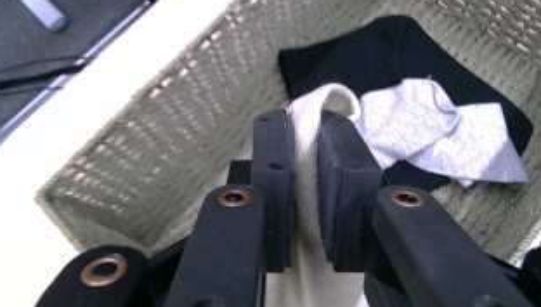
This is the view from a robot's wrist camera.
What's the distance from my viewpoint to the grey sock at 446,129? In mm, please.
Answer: 313 millimeters
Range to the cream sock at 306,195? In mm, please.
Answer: 104 millimeters
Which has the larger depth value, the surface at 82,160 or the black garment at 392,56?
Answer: the black garment at 392,56
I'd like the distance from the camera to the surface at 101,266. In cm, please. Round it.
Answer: 6 centimeters
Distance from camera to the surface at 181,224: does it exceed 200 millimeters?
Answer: yes
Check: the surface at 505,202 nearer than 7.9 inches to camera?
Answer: no
